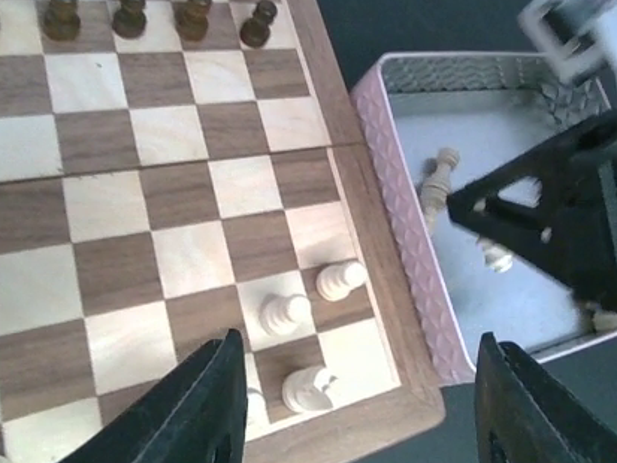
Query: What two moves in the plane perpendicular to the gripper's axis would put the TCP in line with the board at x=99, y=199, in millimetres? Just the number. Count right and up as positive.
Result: -110, -45
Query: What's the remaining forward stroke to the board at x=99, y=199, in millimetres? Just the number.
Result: 140
